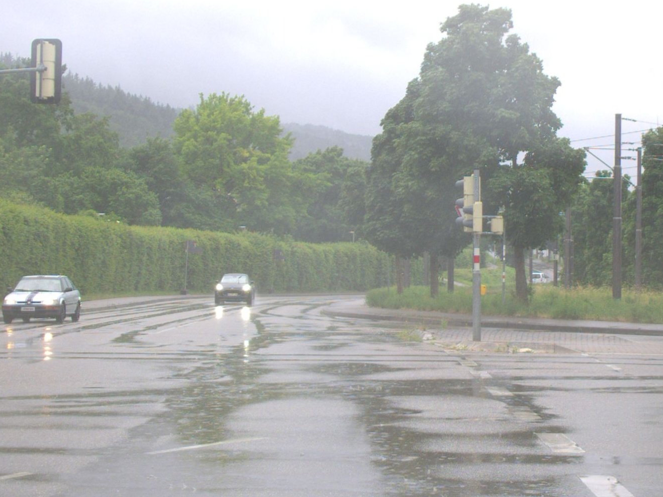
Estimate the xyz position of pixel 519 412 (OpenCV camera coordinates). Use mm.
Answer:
(1918, 1661, 17498)

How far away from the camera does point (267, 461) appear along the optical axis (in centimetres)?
1281

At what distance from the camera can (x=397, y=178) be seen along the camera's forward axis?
2464 inches

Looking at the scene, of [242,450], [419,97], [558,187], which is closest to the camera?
[242,450]

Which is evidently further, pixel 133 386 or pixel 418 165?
pixel 418 165

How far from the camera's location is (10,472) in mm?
12351

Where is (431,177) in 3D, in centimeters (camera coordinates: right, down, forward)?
(304, -213, 5218)

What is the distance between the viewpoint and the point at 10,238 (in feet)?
211

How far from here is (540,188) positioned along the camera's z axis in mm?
51215

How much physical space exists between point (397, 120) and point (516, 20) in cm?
1222

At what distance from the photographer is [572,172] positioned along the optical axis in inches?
2045

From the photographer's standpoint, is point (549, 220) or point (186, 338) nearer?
point (186, 338)

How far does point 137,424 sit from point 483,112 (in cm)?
3738

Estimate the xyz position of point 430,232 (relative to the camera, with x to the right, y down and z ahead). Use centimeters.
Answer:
(360, -57, 6243)

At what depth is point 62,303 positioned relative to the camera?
158 ft

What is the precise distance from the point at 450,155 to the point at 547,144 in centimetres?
293

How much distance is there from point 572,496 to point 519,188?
3979cm

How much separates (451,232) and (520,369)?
37589 mm

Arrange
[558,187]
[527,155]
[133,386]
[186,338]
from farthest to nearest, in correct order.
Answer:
[527,155] > [558,187] > [186,338] > [133,386]

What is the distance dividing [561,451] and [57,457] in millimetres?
4015

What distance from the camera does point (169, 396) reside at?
1894 centimetres

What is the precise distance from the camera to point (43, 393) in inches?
774

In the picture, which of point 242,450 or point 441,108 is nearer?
point 242,450
